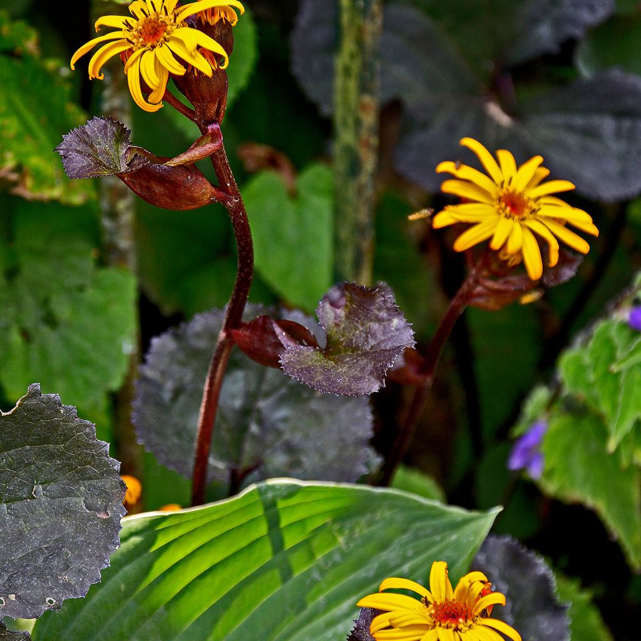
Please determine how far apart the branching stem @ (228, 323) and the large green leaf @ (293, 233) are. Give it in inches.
12.7 inches

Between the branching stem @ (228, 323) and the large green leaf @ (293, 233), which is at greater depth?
the large green leaf

